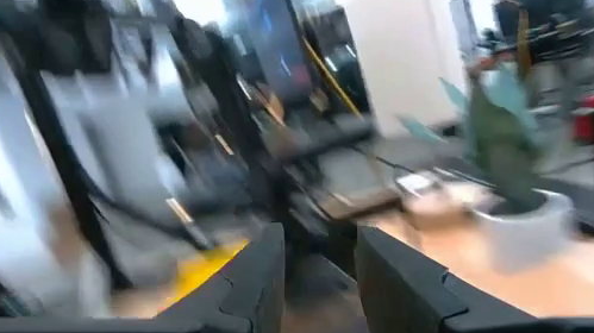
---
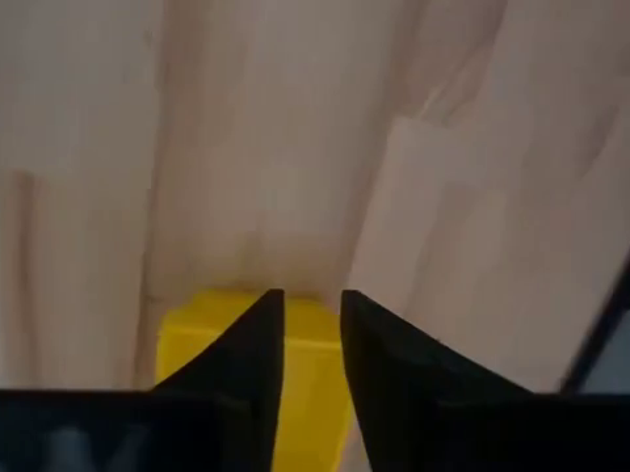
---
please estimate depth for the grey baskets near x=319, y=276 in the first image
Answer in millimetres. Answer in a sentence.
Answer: It's 566 millimetres away.
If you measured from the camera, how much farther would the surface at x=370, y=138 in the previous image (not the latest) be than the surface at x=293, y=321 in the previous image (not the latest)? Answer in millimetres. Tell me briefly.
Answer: By about 647 millimetres.
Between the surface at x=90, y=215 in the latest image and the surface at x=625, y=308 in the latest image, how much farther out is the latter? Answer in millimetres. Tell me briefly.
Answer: About 94 millimetres.
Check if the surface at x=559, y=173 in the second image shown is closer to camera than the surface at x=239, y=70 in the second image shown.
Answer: No.
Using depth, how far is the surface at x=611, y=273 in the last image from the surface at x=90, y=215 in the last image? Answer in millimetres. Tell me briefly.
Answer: Roughly 388 millimetres.
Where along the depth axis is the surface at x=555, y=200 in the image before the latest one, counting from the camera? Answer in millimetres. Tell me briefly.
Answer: 454 millimetres, roughly.
